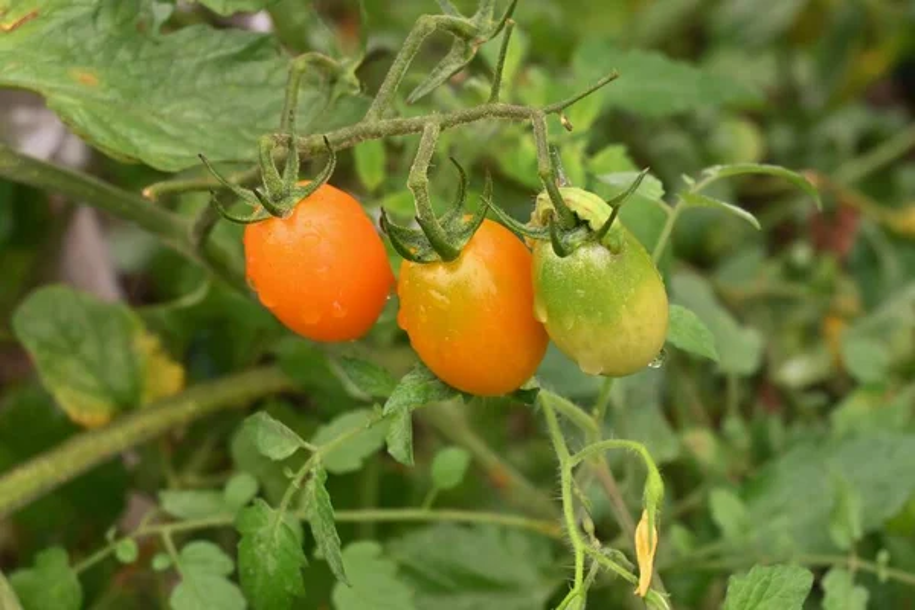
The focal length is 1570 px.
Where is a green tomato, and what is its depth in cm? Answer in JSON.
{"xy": [601, 296], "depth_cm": 32.1}
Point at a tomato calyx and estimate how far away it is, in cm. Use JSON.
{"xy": [581, 212], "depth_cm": 32.0}
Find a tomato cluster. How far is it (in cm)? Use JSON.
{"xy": [461, 295], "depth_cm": 32.7}
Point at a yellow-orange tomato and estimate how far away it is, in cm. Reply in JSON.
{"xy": [475, 314], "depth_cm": 32.8}
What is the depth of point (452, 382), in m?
0.342
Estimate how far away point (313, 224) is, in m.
0.339
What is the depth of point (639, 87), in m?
0.481
